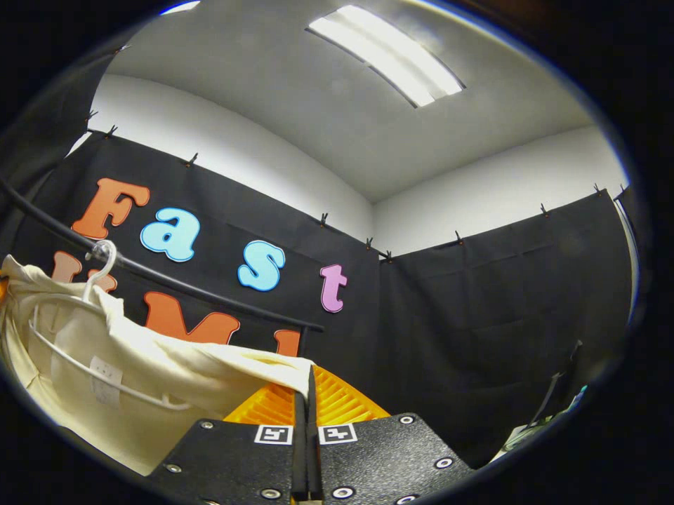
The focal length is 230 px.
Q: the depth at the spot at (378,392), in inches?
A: 40.7
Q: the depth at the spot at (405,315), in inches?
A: 49.1
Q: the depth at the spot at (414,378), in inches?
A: 38.7
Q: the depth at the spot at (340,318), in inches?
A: 45.1
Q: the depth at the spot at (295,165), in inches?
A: 79.0
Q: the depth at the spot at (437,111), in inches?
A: 55.3
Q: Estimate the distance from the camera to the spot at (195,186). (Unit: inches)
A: 33.5
